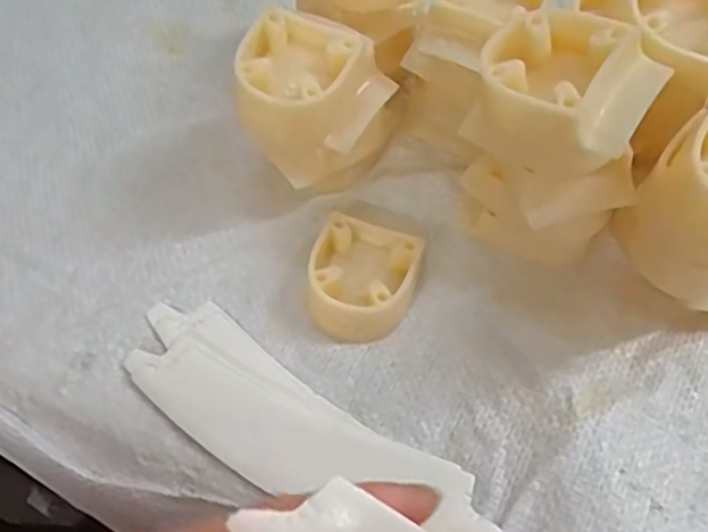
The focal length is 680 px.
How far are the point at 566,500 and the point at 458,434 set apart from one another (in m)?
0.05

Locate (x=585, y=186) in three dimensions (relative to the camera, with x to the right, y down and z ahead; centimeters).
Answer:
(9.3, -3.2, 27.1)

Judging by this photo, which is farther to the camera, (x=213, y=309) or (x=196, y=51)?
(x=196, y=51)

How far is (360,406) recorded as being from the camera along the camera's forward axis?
0.937ft

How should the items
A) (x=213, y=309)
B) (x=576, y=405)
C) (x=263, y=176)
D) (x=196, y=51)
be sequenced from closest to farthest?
(x=576, y=405), (x=213, y=309), (x=263, y=176), (x=196, y=51)

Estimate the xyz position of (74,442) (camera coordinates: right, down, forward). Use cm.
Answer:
(-11.8, 7.5, 28.9)

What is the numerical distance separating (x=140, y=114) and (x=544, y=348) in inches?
9.24

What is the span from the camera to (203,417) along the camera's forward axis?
0.28 m

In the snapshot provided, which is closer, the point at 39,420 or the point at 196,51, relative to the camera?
the point at 39,420

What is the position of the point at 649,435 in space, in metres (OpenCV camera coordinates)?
(0.119, 0.068, 0.272)

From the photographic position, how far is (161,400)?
0.928 feet

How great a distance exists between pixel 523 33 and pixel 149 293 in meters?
0.19

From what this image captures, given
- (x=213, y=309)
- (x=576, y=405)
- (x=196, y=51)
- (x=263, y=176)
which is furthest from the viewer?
(x=196, y=51)

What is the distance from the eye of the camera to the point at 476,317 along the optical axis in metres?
0.30

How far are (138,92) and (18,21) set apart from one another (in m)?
0.09

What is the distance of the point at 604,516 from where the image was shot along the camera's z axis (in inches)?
10.04

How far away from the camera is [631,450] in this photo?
0.27m

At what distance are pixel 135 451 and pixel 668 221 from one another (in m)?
0.23

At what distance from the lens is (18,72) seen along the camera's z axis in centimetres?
37.2

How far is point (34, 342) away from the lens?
11.66 inches

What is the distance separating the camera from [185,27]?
39.0 centimetres

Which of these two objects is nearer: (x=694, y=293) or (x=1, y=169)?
(x=694, y=293)

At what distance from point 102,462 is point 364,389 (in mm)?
114
